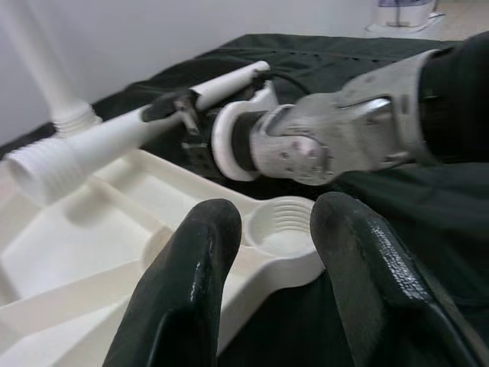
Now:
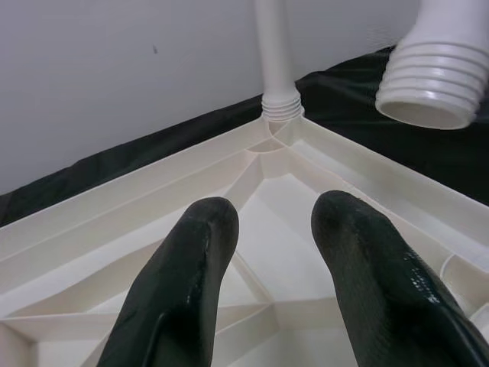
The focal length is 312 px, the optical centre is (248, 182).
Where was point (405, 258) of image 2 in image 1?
on the gripper
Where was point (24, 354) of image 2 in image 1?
out of view
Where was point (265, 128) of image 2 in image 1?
hidden
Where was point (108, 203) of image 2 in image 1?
out of view
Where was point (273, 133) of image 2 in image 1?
hidden
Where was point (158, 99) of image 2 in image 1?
out of view
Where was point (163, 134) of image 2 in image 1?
out of view
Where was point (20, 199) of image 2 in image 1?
out of view
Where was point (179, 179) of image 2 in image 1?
out of view
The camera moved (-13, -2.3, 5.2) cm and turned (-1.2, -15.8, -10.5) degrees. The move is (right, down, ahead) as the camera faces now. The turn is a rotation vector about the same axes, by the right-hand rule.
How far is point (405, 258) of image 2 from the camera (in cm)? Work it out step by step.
Match in image 1: it moves with the camera, so can't triangulate
Depth ≈ 6.3 cm
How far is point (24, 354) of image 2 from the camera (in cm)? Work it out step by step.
Match in image 1: out of view, so can't triangulate
Depth ≈ 20.4 cm
